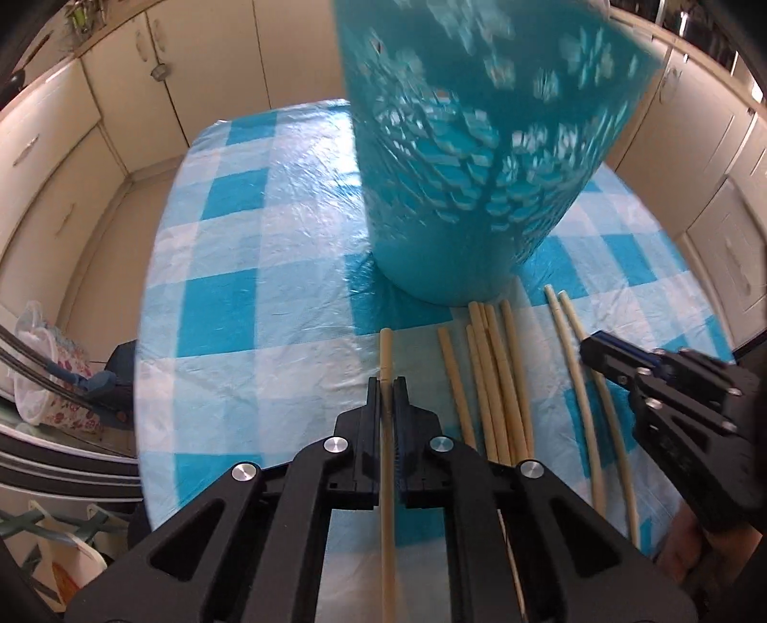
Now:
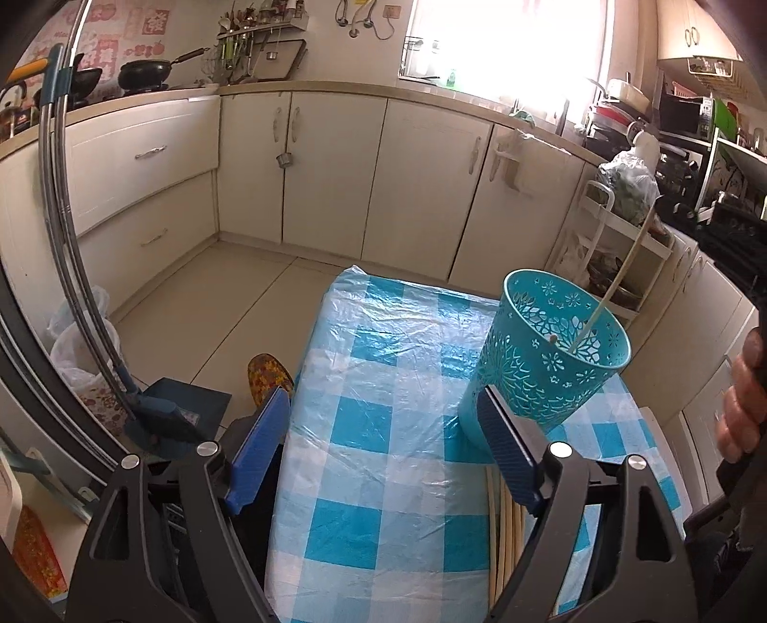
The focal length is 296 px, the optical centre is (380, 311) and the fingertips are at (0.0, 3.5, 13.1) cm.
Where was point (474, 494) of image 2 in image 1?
[424, 386]
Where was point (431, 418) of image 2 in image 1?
[324, 266]
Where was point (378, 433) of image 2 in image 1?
[238, 318]
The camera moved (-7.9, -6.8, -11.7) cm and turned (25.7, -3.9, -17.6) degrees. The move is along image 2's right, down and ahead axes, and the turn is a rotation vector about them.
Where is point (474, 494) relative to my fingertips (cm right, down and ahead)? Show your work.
Same point in image 1: (424, 386)
Lens distortion: too large to triangulate
Estimated depth ~ 22.9 cm
Right of the camera ~ 8.8 cm
Down from the camera ~ 17.2 cm
Offset = (right, down, depth) - fingertips = (8.8, 17.2, 22.9) - (0.0, 3.5, 13.1) = (8.8, 13.7, 9.8) cm
If I closed now, would that point be between the fingertips? no
